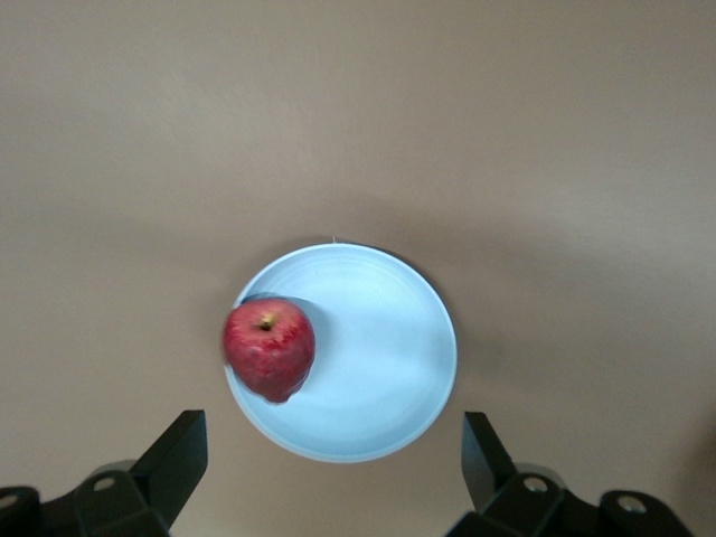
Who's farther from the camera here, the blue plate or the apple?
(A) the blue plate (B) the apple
(A) the blue plate

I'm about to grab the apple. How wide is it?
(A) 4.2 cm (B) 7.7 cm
(B) 7.7 cm

